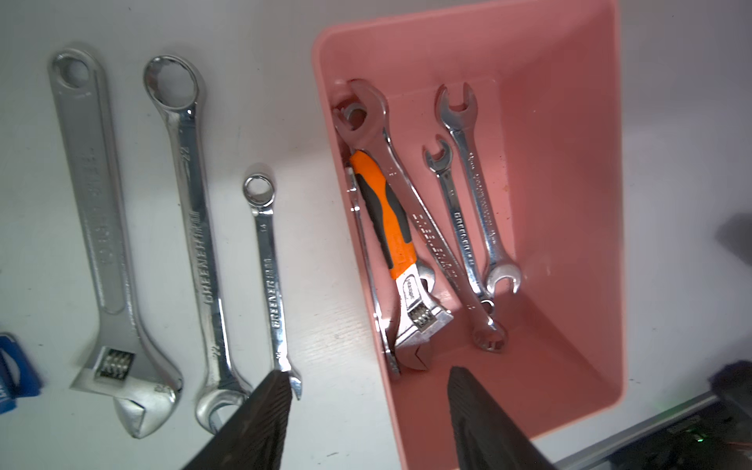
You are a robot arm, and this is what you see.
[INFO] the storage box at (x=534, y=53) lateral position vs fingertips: 10.5 centimeters to the right
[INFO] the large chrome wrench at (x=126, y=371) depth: 18.8 centimeters
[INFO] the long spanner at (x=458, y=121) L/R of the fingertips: Right
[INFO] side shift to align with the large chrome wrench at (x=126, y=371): 17.6 centimeters to the left
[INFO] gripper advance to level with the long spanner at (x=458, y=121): 16.1 centimeters
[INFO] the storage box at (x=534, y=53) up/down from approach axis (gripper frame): 10.8 centimeters up
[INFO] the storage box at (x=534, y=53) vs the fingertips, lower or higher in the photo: Higher
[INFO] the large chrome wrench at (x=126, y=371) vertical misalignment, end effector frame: 8.0 centimeters down
